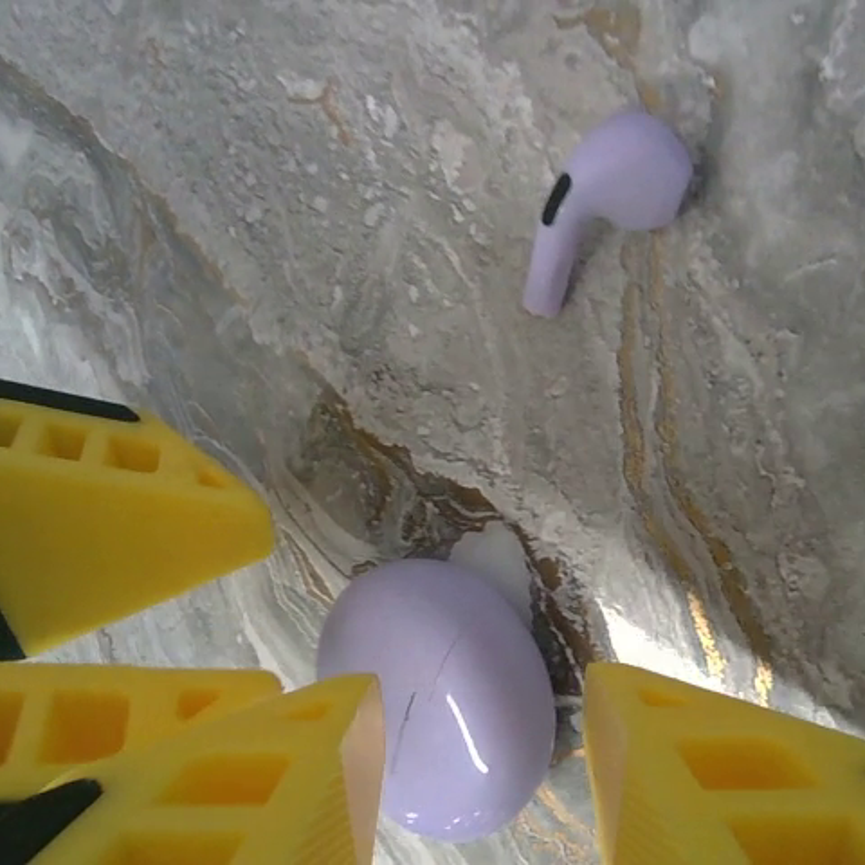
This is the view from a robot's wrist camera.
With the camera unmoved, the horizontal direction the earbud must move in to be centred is left.
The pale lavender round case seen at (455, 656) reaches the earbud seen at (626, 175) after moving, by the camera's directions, 2.3 cm right, 7.0 cm up and 1.9 cm back.
